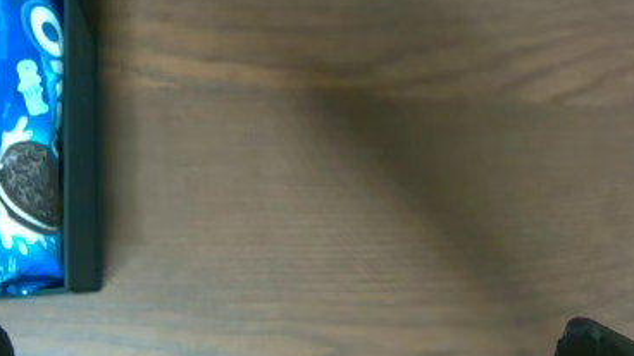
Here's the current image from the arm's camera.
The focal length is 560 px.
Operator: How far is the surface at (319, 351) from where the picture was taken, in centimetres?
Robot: 37.2 centimeters
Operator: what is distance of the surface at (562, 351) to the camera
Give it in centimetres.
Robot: 9.5 centimeters
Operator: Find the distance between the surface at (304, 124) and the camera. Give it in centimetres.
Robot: 40.1 centimeters
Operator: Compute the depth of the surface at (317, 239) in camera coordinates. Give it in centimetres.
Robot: 38.7 centimeters
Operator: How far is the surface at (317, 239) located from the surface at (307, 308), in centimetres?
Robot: 4.6 centimeters
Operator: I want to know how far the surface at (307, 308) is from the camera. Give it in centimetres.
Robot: 37.6 centimeters
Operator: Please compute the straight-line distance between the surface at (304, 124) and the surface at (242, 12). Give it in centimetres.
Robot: 9.6 centimeters
